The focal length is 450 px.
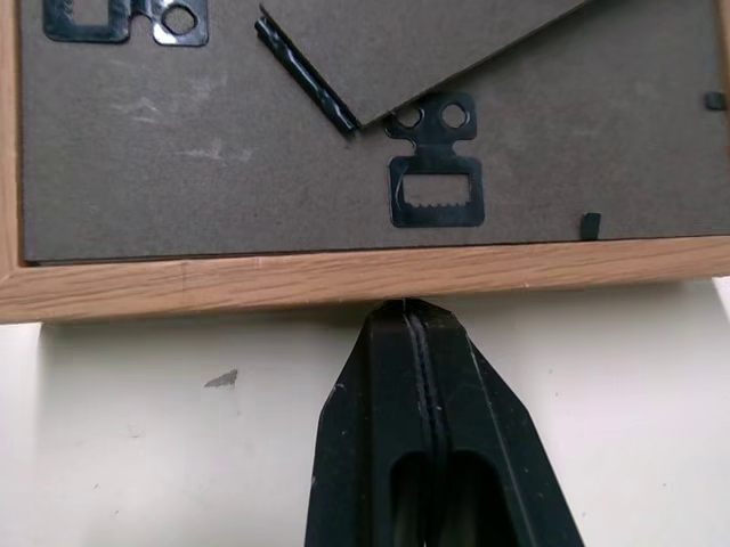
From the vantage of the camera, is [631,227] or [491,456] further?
[631,227]

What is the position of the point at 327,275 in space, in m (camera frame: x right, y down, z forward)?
(-0.006, 0.000, 0.085)

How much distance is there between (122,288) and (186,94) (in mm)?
40

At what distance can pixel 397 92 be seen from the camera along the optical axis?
93 millimetres

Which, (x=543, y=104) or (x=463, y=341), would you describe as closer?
(x=463, y=341)

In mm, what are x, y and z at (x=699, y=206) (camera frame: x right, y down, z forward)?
(80, -16, 104)

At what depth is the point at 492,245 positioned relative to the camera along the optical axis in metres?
0.10

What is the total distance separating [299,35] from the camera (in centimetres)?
9.0

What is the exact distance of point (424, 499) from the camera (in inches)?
2.36

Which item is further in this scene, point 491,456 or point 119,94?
point 119,94

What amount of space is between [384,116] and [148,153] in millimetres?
47

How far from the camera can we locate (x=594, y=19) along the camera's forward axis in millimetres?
108

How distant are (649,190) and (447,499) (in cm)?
8.7

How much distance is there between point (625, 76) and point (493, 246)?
0.06 m

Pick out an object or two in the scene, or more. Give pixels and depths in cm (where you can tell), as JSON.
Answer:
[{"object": "metal hanger", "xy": [430, 188]}, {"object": "fold-out stand", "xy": [421, 47], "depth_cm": 9.5}]

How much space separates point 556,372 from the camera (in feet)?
0.37

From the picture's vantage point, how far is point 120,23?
3.47 inches

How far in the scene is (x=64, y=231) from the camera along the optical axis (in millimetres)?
80
